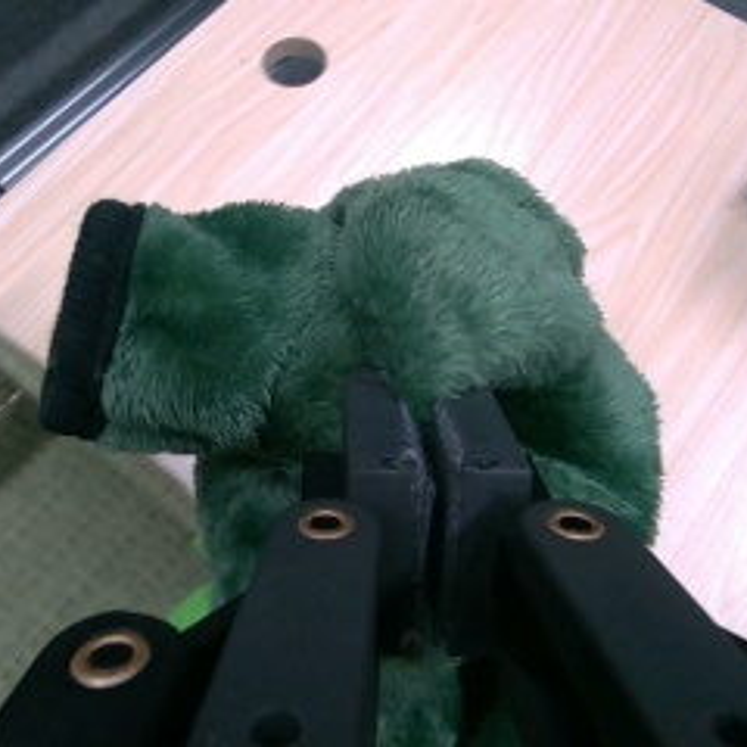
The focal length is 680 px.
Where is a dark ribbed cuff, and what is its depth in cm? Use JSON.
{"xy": [88, 319], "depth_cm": 11.3}
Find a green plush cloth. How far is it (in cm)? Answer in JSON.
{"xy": [234, 303], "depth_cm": 11.8}
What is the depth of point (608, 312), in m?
0.44
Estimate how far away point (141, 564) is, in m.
0.39
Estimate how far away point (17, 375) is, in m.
0.33
